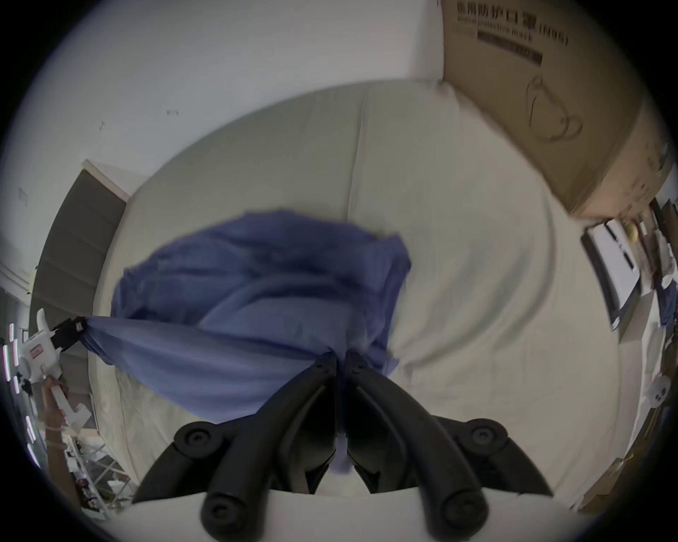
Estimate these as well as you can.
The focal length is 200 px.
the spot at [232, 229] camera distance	9.9in.
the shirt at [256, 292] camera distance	7.8in.
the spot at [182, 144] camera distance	20.5in.
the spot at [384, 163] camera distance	9.8in.
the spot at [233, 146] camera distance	14.7in.
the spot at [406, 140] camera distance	10.3in.
